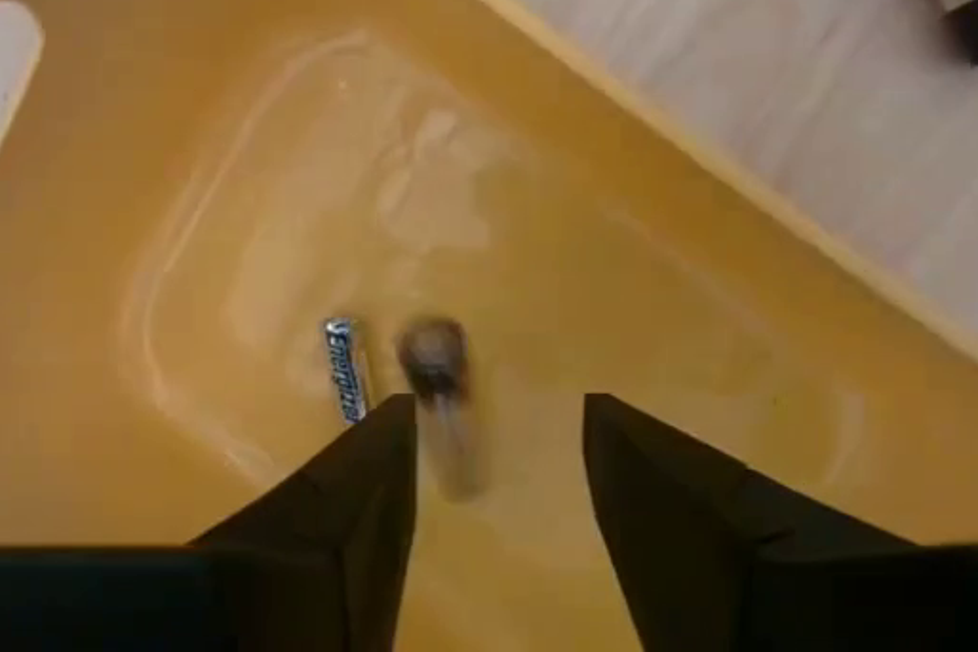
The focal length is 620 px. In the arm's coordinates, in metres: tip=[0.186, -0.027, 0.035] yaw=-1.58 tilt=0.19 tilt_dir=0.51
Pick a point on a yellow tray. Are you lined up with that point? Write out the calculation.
Yellow tray: at (316, 141)
Where the gripper would land: (501, 356)
Error right in the image ≈ -0.045 m
Error up in the image ≈ 0.054 m
Image right, in the arm's axes = (cos(yaw), sin(yaw)) = (cos(-1.58), sin(-1.58)) = (-0.009, -1.000)
Image up, in the arm's axes = (-sin(yaw), cos(yaw)) = (1.000, -0.009)
Move = error right × image right + error up × image up = -0.045 × (-0.009, -1.000) + 0.054 × (1.000, -0.009) = (0.054, 0.045) m
Target = tip + move = (0.186, -0.027) + (0.054, 0.045) = (0.240, 0.018) m
Length of the move = √(0.054² + 0.045²) = 0.070 m
Lined up (within 0.02 m)? 0.070 ≥ 0.02, so no
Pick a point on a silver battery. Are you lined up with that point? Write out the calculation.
Silver battery: at (347, 354)
Where the gripper would land: (501, 356)
Error right in the image ≈ -0.039 m
Error up in the image ≈ 0.001 m
Image right, in the arm's axes = (cos(yaw), sin(yaw)) = (cos(-1.58), sin(-1.58)) = (-0.009, -1.000)
Image up, in the arm's axes = (-sin(yaw), cos(yaw)) = (1.000, -0.009)
Move = error right × image right + error up × image up = -0.039 × (-0.009, -1.000) + 0.001 × (1.000, -0.009) = (0.001, 0.039) m
Target = tip + move = (0.186, -0.027) + (0.001, 0.039) = (0.187, 0.012) m
Length of the move = √(0.001² + 0.039²) = 0.039 m
Lined up (within 0.02 m)? 0.039 ≥ 0.02, so no
